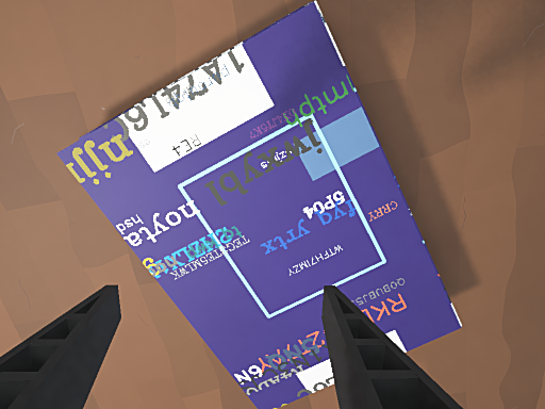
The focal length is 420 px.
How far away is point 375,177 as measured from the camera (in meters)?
0.198

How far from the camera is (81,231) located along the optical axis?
0.761 ft

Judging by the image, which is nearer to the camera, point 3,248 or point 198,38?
point 198,38

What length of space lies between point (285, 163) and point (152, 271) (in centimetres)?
8.6

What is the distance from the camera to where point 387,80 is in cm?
20.8

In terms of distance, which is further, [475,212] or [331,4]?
[475,212]

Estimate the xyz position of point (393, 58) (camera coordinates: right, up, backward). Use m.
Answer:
(0.058, 0.070, -0.204)

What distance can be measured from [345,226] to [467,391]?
17.7 centimetres

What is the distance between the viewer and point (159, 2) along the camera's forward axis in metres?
0.190

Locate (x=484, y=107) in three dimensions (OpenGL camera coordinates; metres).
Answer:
(0.108, 0.049, -0.216)

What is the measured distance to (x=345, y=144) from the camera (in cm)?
19.1

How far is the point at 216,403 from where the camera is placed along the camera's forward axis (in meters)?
0.287

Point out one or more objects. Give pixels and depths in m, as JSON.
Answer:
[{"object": "book", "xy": [266, 208], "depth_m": 0.202}]

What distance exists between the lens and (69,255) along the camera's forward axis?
23.7cm

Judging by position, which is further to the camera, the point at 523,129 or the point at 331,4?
the point at 523,129

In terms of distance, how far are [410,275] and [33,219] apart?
0.202m

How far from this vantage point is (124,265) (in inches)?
9.51

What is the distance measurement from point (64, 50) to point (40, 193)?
75 millimetres
